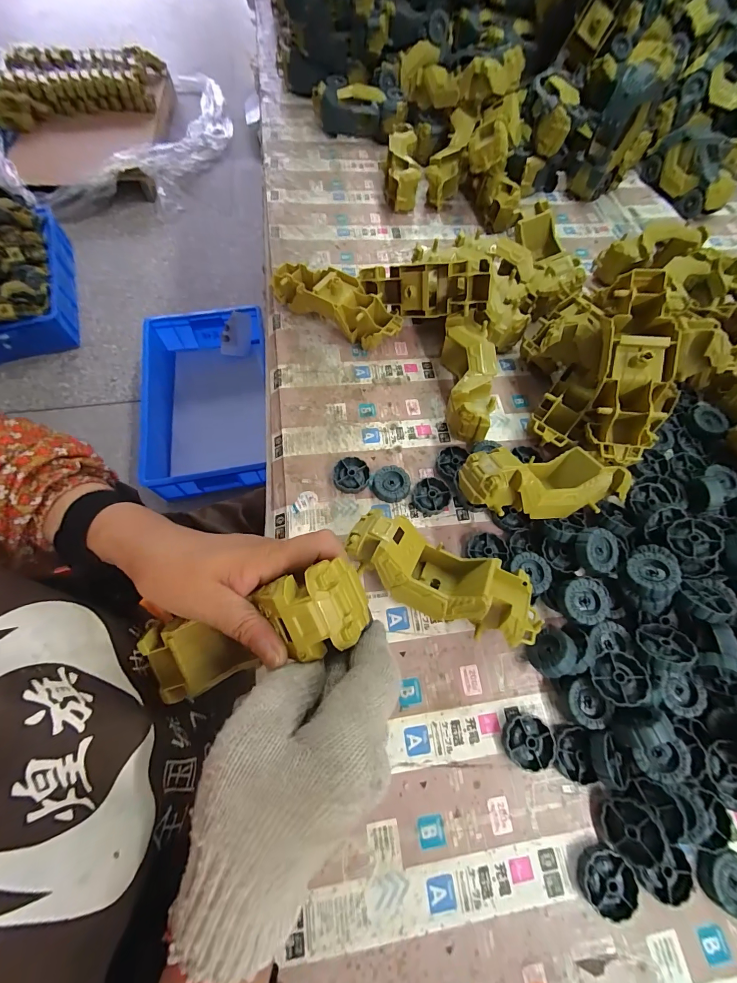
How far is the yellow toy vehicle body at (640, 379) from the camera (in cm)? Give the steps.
Opposite edges: (640, 269), (632, 463)
True size: about 18.7 cm
Size in the image = sqrt((640 - 632)^2 + (463 - 269)^2) = 194 px
Focal length: about 370 px
Depth = focal length * true size / size in the image = 370 * 18.7 / 194 = 35.7 cm
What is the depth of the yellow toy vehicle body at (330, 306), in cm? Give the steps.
Opposite edges: (276, 269), (397, 333)
True size: about 17.6 cm
Size in the image = sqrt((397 - 276)^2 + (333 - 269)^2) = 137 px
Depth = focal length * true size / size in the image = 370 * 17.6 / 137 = 47.5 cm
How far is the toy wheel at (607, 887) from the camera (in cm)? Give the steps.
Opposite edges: (579, 854), (635, 911)
True size: about 5.9 cm
Size in the image = sqrt((635 - 579)^2 + (911 - 854)^2) = 80 px
Depth = focal length * true size / size in the image = 370 * 5.9 / 80 = 27.3 cm
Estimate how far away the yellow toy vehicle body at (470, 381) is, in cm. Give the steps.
Opposite edges: (468, 316), (468, 445)
True size: about 14.8 cm
Size in the image = 445 - 316 = 129 px
Depth = focal length * true size / size in the image = 370 * 14.8 / 129 = 42.4 cm
